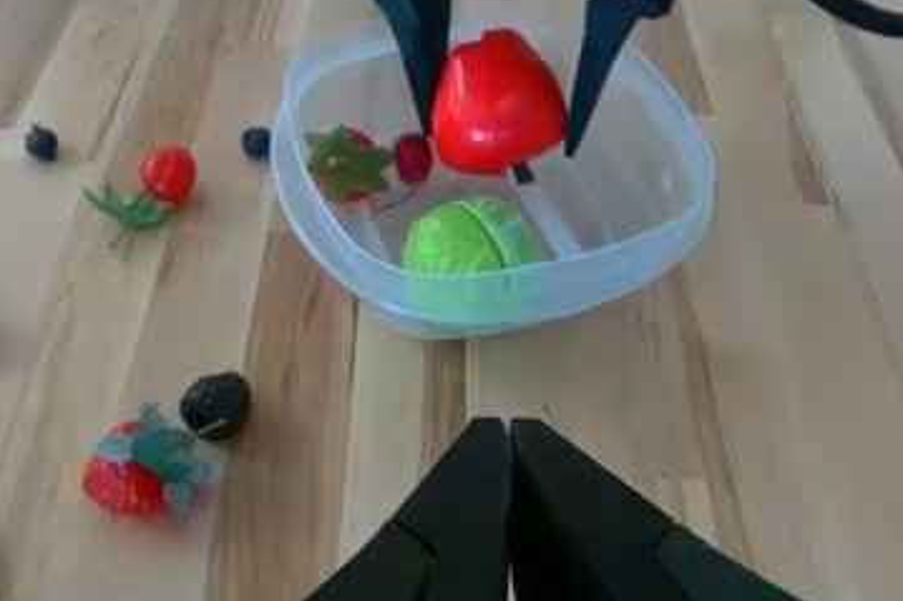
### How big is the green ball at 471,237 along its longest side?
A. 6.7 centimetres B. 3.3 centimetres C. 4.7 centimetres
C.

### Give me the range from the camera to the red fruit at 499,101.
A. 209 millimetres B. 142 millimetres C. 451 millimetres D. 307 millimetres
D.

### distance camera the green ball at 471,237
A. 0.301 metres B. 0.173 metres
A.

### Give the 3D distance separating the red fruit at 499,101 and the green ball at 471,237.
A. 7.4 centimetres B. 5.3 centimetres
B.

